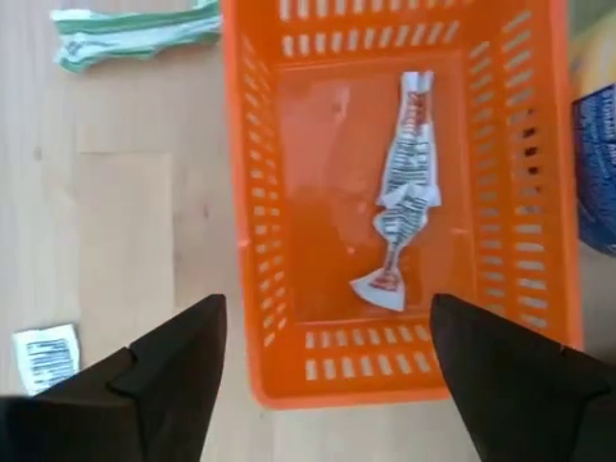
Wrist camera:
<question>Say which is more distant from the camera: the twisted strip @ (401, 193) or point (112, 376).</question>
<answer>twisted strip @ (401, 193)</answer>
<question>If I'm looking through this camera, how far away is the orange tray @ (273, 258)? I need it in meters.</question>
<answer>0.172</answer>
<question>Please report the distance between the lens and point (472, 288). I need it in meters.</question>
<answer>0.191</answer>
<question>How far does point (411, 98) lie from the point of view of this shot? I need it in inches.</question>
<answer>7.3</answer>
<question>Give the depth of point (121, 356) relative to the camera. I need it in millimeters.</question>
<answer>70</answer>
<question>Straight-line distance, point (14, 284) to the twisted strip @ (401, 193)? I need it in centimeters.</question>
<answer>18.8</answer>
